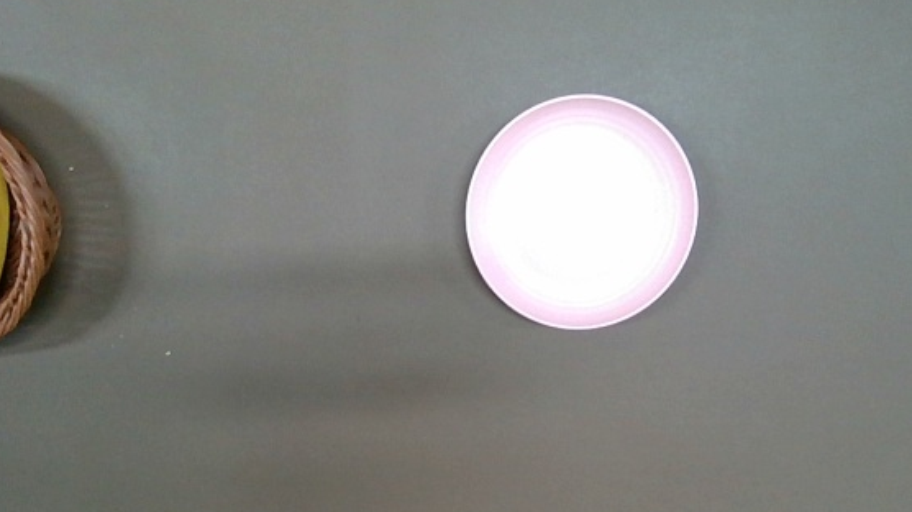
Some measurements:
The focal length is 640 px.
(1) To pick up the pink plate, how wide is it across?
Options: 6.8 centimetres | 13.9 centimetres | 19.8 centimetres | 9.7 centimetres
Solution: 19.8 centimetres
(2) what is distance of the wicker basket to the camera
Options: 14.7 centimetres | 7.9 centimetres | 51.1 centimetres | 27.4 centimetres
Solution: 51.1 centimetres
(3) Estimate the distance that separates the wicker basket near (31, 202) and the pink plate near (583, 194).
Options: 87.2 centimetres | 45.6 centimetres
Solution: 45.6 centimetres
